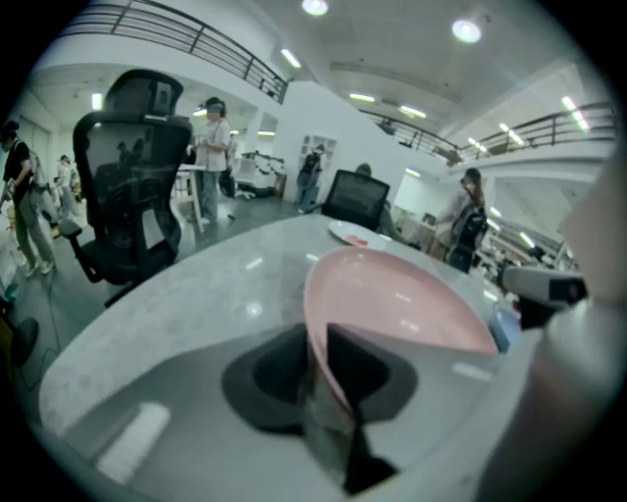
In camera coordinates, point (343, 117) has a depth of 2.89 metres.
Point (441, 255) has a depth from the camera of 1.20 metres.
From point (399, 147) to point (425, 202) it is 2.40 metres.
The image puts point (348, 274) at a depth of 0.17 metres.
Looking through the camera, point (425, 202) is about 4.33 metres away.
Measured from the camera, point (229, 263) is 0.17 metres away.
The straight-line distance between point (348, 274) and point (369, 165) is 4.00 metres.
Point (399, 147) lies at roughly 2.97 metres from the camera.
